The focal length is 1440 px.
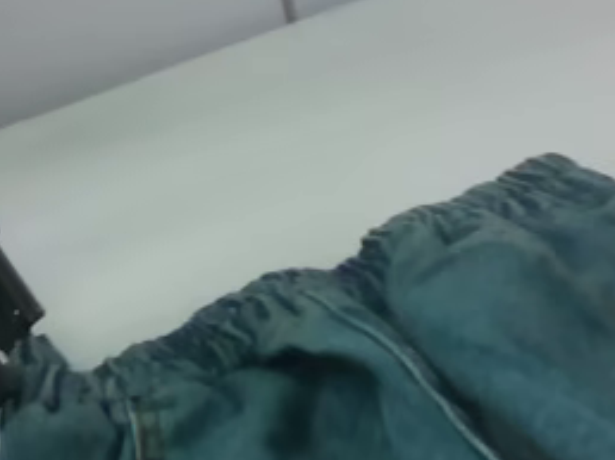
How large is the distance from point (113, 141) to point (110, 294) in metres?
0.18

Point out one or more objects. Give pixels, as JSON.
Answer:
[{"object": "puckered band", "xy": [365, 268]}]

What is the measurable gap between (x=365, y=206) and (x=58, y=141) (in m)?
0.24

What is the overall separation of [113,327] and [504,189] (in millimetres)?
164

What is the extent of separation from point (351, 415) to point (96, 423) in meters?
0.09

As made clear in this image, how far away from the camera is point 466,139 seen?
659mm

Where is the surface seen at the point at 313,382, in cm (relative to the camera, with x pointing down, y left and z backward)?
(5.1, -0.2, -48.6)

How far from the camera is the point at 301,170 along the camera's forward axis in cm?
67.1

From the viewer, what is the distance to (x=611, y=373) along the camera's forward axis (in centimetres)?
45.1

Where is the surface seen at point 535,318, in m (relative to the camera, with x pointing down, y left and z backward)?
(0.029, -0.074, -0.477)

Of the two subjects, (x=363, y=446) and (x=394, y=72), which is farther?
(x=394, y=72)

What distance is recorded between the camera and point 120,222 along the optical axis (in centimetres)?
67.0

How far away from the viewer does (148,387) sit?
19.67 inches

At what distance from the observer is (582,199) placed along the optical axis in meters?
0.56

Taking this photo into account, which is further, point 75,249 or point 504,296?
point 75,249

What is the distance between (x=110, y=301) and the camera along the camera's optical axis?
60.1 cm

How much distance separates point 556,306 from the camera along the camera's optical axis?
19.03 inches
